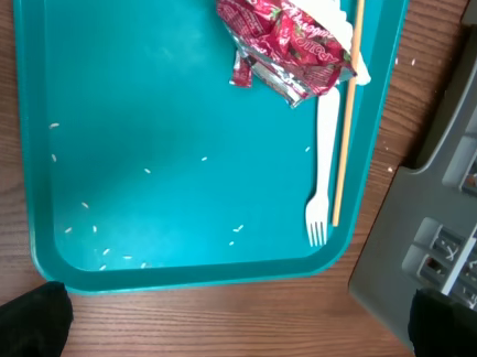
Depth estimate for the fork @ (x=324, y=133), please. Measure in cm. About 33.5 centimeters.
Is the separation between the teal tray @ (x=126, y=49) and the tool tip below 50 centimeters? Yes.
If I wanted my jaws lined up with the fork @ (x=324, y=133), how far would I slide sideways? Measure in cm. 7.8 centimeters right.
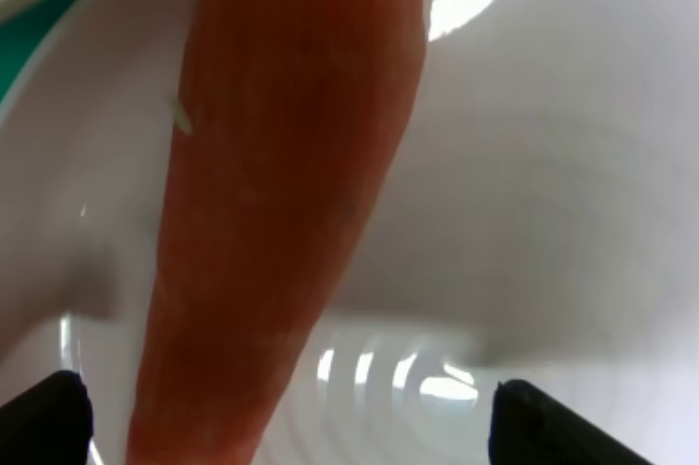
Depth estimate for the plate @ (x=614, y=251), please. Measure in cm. About 10.1 centimeters.
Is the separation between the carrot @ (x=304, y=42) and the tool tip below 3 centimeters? No.
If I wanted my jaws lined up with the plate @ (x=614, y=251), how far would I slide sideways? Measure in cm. 5.6 centimeters right.
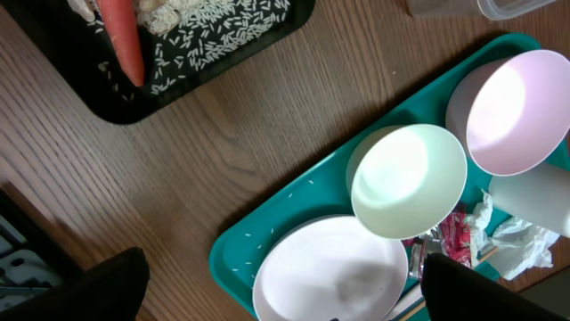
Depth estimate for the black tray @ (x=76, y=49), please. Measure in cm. About 22.2 centimeters.
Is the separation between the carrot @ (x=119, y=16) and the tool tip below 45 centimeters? Yes.
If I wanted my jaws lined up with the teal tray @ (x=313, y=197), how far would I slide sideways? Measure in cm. 3.0 centimeters right.
